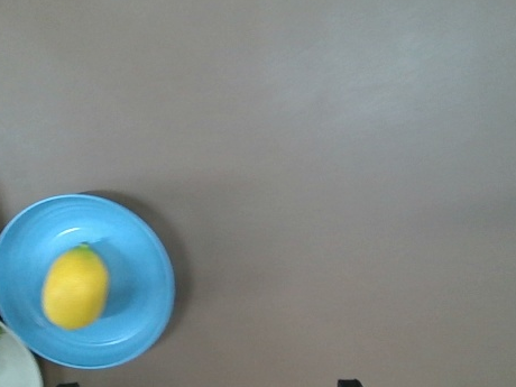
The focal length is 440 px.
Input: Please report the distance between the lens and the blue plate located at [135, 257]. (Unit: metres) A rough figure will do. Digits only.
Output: 0.47
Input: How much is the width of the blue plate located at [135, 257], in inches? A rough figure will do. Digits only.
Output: 8
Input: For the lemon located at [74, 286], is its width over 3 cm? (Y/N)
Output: Y
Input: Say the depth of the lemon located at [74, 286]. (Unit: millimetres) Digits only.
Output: 431
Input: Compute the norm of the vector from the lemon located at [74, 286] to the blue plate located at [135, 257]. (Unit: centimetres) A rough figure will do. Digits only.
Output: 7
